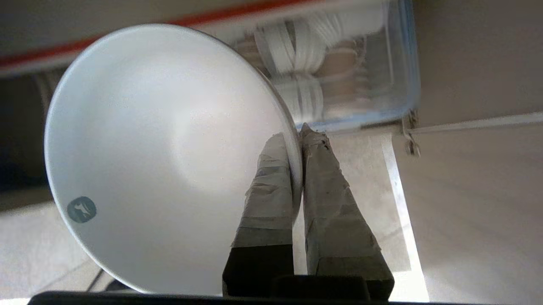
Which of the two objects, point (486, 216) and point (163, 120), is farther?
point (486, 216)

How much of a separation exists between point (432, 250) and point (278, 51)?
1.521 ft

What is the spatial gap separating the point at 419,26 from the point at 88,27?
1.298 ft

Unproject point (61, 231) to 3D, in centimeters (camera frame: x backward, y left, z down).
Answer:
(-80.8, 63.0, 23.8)

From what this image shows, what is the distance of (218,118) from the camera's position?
15.4cm

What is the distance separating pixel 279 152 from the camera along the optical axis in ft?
0.352

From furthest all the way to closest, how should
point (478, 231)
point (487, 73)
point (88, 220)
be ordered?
1. point (478, 231)
2. point (487, 73)
3. point (88, 220)

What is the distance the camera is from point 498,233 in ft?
0.974

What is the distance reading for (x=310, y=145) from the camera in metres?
0.110

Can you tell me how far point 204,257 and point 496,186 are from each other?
302mm

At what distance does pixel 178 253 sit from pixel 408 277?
27.17 inches

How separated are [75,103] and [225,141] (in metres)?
0.073

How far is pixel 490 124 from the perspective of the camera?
27.1cm

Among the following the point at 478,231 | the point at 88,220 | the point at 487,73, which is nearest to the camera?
the point at 88,220

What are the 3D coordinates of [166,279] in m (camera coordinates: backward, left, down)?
(-0.133, 0.052, 0.063)

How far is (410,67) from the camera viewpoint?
37.3 centimetres

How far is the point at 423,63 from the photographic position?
39.0 centimetres

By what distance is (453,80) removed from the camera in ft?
1.064

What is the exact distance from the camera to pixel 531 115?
0.220 m

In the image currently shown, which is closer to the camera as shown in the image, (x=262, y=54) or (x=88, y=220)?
(x=88, y=220)

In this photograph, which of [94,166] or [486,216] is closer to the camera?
[94,166]

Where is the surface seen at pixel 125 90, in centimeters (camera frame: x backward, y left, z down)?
(-13.7, 7.4, -3.1)
